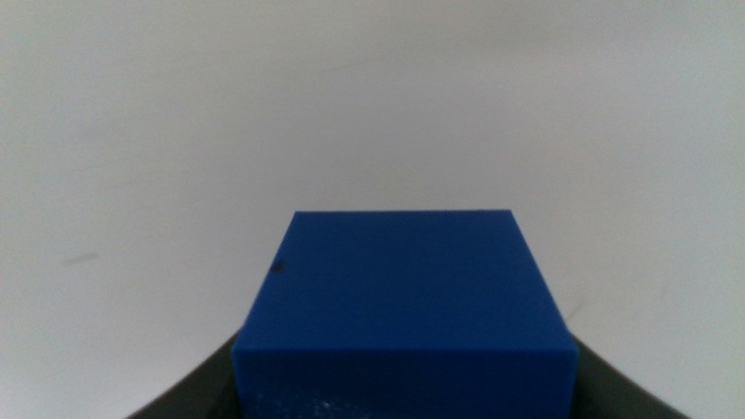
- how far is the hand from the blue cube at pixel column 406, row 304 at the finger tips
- I'd put it at 1.9 centimeters.
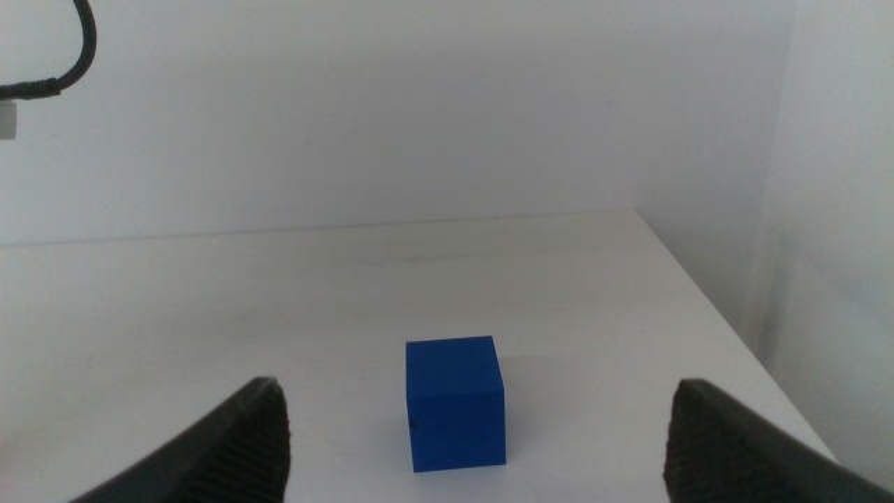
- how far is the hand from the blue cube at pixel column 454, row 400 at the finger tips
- I'd put it at 19.9 centimeters.
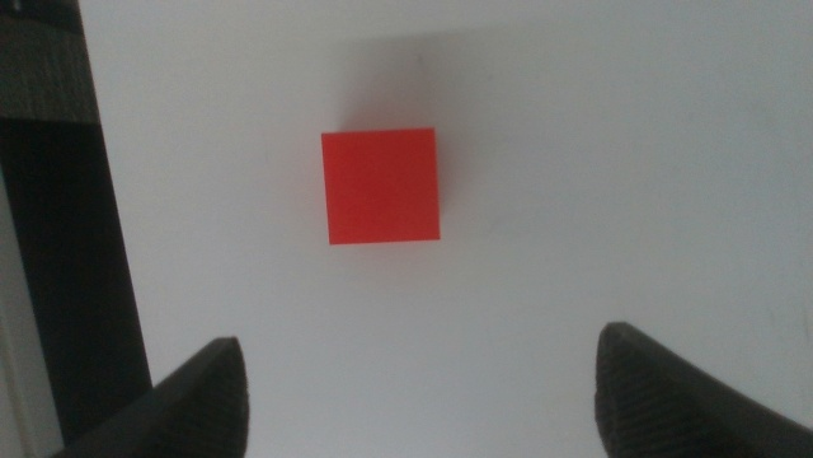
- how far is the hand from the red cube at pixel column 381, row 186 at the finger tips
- I'd put it at 13.6 centimeters.
